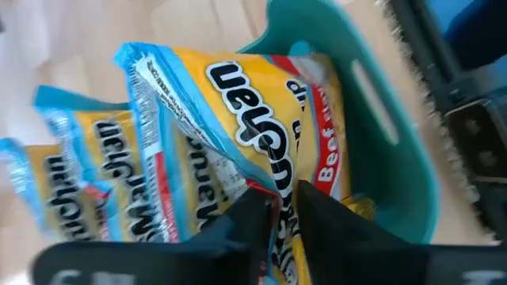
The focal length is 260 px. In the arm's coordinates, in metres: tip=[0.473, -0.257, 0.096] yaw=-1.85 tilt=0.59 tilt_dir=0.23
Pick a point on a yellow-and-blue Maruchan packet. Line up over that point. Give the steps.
Yellow-and-blue Maruchan packet: at (261, 134)
Where the gripper would land: (279, 189)
Offset right in the image: about -0.001 m
Offset up in the image: about 0.019 m
Image right, in the arm's axes = (cos(yaw), sin(yaw)) = (cos(-1.85), sin(-1.85)) = (-0.276, -0.961)
Image up, in the arm's axes = (-sin(yaw), cos(yaw)) = (0.961, -0.276)
Move = offset right * image right + offset up * image up = -0.001 * (-0.276, -0.961) + 0.019 * (0.961, -0.276) = (0.019, -0.004) m
New position = tip + move = (0.473, -0.257) + (0.019, -0.004) = (0.492, -0.261) m
Length of the move = sqrt(0.019^2 + (-0.004)^2) = 0.019 m
Lined up before the move (within 0.02 m)? 0.019 < 0.02, so yes
